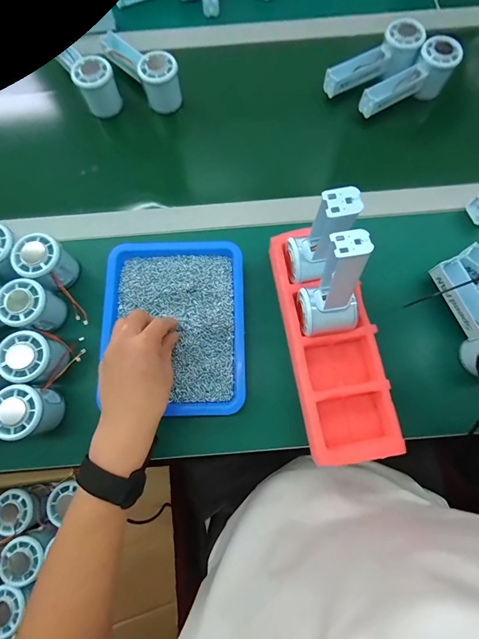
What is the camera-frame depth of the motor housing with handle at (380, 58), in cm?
50.2
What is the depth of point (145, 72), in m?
0.477
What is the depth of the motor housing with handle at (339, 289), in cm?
32.7
